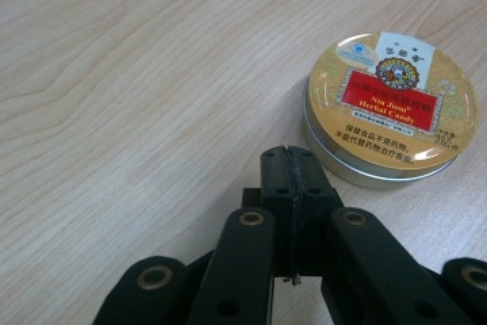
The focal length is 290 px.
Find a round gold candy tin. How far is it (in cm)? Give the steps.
Location: (390, 104)
Opposite edges: (305, 111), (476, 111)
Span in pixels = 476 - 305 = 171 px
Physical span ≈ 6.9 cm
Distance from the camera = focal length * physical span / span in pixels = 290 * 6.9 / 171 = 11.7 cm
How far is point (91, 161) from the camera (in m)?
0.137
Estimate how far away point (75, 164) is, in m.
0.137
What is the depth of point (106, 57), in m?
0.162
